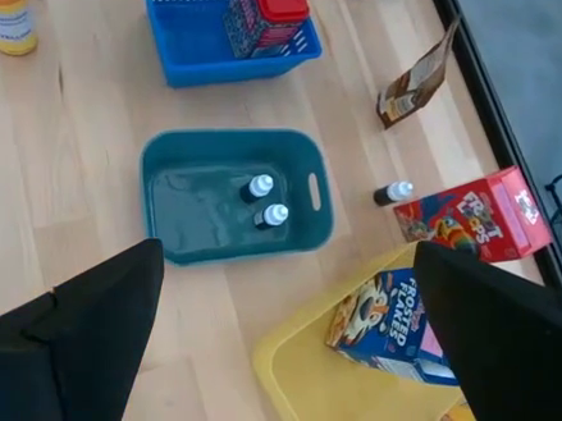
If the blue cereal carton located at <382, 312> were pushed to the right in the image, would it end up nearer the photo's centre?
no

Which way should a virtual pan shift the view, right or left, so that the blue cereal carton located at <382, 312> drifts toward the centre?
right

